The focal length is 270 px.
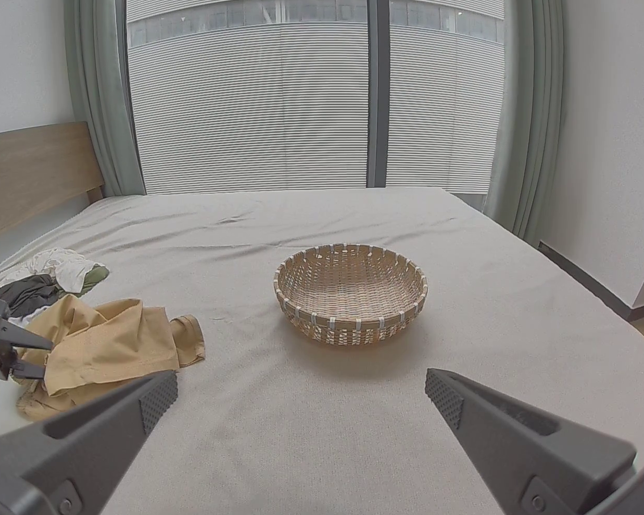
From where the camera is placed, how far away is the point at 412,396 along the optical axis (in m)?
0.35

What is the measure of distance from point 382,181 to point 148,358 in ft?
4.36

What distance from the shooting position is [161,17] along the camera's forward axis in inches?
38.90

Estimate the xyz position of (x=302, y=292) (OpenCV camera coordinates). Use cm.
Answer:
(-4.0, 7.3, 56.0)

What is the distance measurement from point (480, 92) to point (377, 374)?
1.54 meters

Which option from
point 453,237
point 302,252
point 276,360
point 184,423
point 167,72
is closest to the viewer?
point 184,423

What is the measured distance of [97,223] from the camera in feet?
3.03

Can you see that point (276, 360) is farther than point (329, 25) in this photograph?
No

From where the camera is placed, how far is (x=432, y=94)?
1.21 m

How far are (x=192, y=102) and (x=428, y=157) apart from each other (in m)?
1.33

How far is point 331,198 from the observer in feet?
3.99

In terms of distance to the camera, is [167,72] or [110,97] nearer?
[110,97]

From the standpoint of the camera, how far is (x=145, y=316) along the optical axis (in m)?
0.38

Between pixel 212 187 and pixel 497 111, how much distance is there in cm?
169.1

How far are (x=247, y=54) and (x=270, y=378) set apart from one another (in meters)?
1.49

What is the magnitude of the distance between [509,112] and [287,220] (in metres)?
1.30

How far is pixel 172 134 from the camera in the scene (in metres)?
1.29

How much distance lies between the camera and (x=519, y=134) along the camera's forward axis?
118.4cm

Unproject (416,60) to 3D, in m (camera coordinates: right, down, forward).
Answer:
(0.500, -0.981, 1.128)

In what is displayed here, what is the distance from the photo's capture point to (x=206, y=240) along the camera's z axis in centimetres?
79.6

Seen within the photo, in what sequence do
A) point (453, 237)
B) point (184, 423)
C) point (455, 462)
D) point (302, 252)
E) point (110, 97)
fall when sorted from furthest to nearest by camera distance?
1. point (110, 97)
2. point (453, 237)
3. point (302, 252)
4. point (184, 423)
5. point (455, 462)

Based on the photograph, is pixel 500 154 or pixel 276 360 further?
pixel 500 154

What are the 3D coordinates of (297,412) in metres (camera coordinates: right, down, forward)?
(-0.031, 0.206, 0.333)
